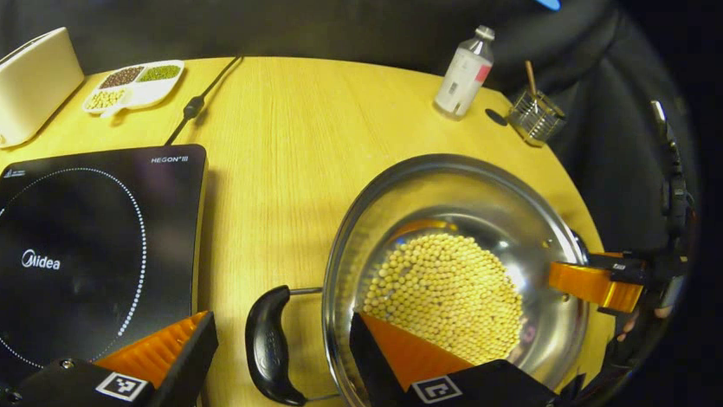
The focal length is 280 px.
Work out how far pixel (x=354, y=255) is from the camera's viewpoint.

Around 18.4 centimeters.

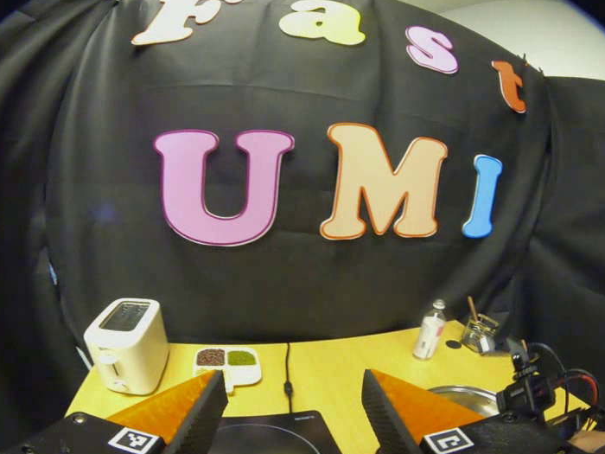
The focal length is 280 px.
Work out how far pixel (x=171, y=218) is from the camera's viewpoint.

Around 55.7 centimeters.

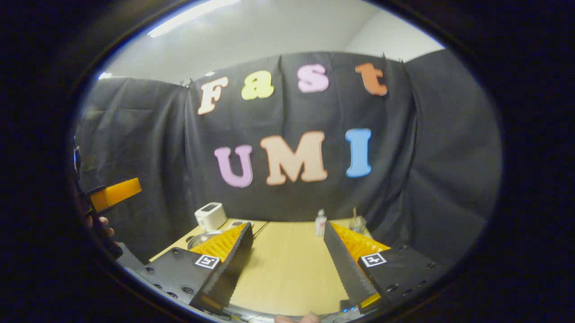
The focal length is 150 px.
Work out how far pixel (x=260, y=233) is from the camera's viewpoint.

Around 80.8 centimeters.

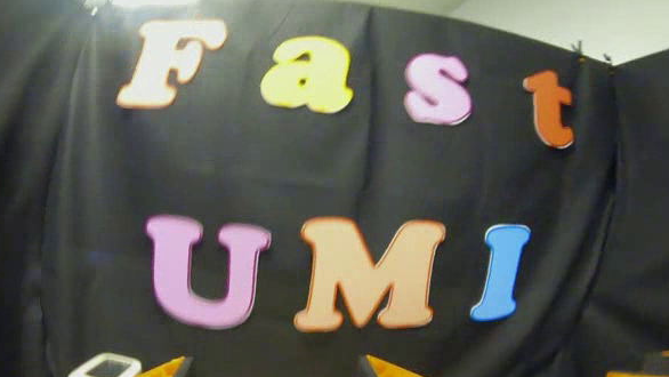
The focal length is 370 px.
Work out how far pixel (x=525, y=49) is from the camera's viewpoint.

Around 92.9 centimeters.

